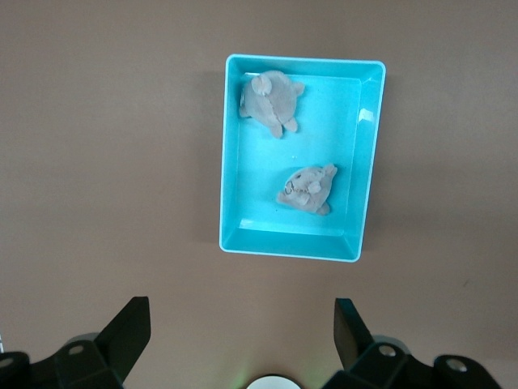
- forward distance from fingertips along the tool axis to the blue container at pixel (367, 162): 0.36 m
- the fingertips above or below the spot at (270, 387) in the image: above
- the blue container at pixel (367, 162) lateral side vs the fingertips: right
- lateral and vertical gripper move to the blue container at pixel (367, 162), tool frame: 0.18 m to the right, then 0.09 m up
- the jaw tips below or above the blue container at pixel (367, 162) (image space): below
